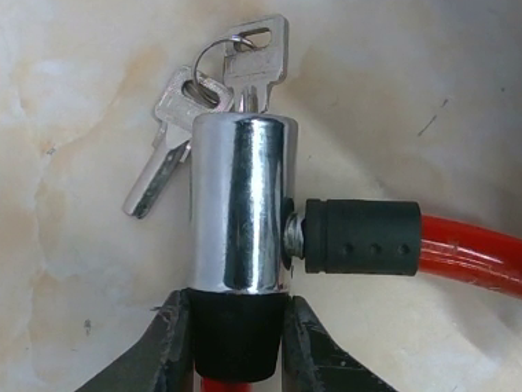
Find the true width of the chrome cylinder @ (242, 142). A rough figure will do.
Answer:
1 in
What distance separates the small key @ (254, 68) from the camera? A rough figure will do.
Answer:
6 in
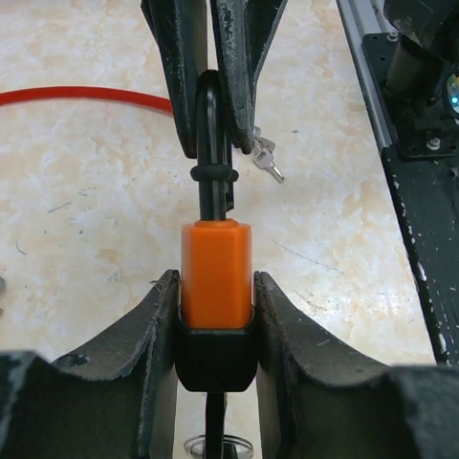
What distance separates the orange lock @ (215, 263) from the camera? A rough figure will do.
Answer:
4 in
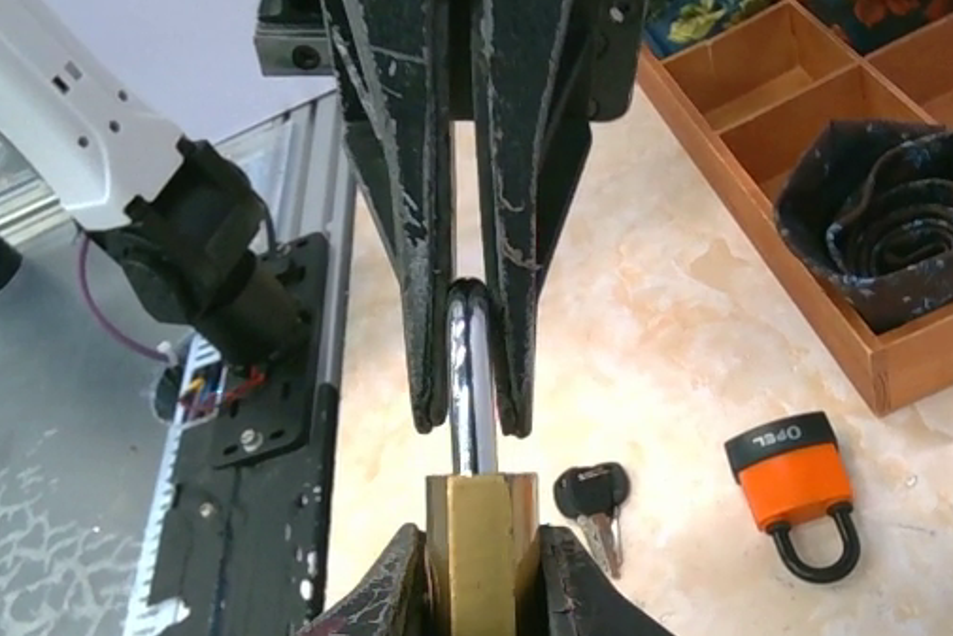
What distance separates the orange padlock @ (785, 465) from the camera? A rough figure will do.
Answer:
14 in
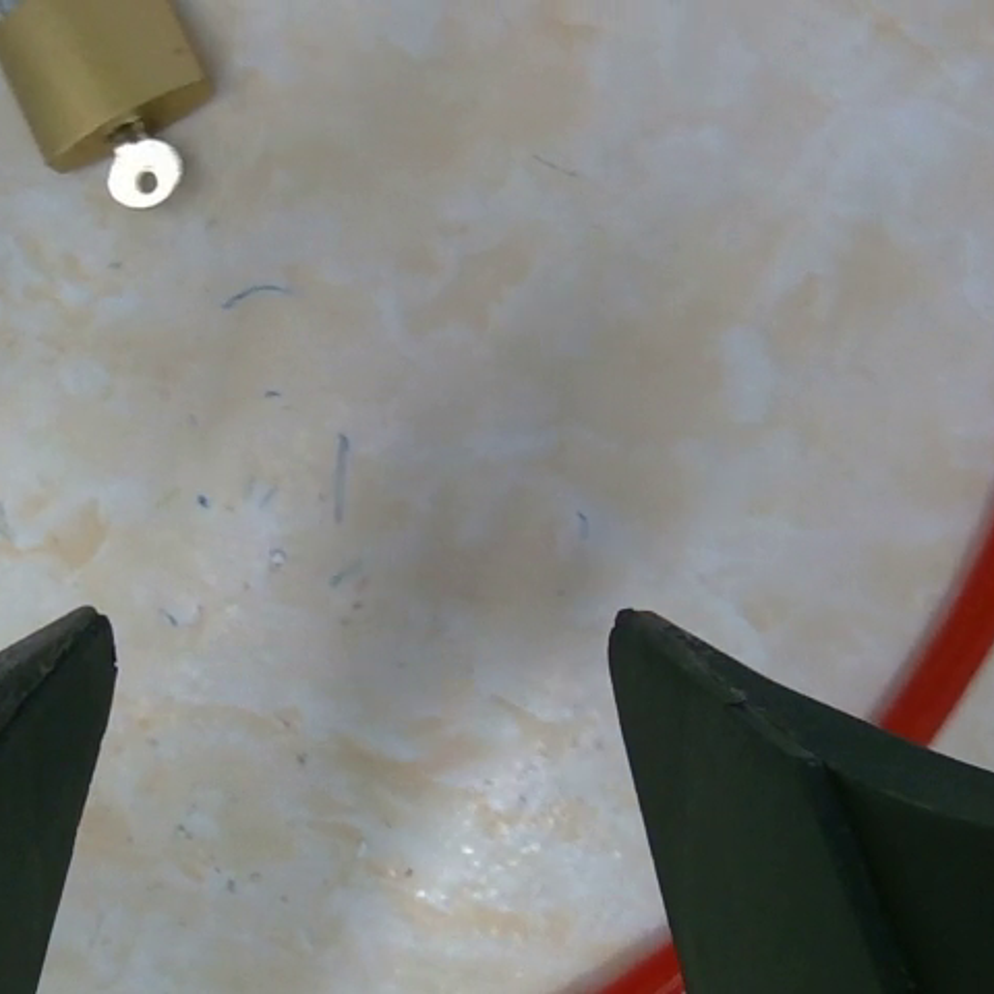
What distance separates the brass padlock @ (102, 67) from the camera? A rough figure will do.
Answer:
9 in
